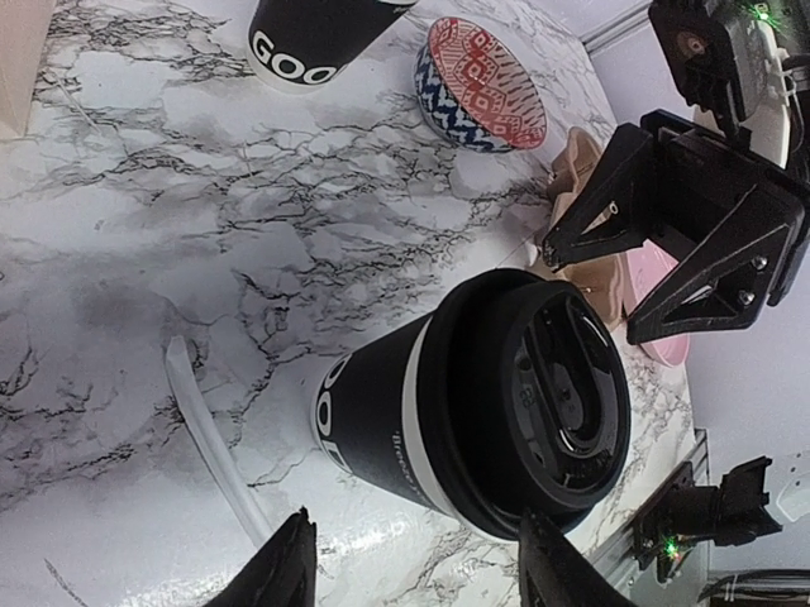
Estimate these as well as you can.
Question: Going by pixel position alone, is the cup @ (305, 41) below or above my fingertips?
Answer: Above

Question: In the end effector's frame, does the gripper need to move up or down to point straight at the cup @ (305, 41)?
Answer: Up

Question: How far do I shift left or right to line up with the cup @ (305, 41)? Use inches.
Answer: Left 2.3 inches

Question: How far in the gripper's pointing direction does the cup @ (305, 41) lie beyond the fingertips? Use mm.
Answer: 167 millimeters

